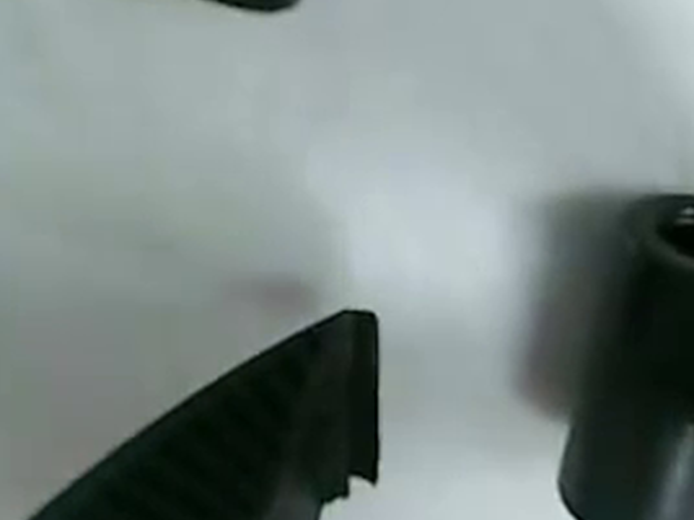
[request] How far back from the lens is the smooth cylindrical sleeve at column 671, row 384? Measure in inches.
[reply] The camera is 4.6 in from the smooth cylindrical sleeve at column 671, row 384.
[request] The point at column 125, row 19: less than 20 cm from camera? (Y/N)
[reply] Y
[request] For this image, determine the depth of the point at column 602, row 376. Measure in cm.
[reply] Around 12.3 cm.
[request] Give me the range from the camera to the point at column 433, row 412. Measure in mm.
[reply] The camera is 135 mm from the point at column 433, row 412.
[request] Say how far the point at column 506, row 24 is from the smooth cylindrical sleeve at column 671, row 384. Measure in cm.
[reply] Close to 4.1 cm.
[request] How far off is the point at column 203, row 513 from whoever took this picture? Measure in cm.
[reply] That's 9.8 cm.
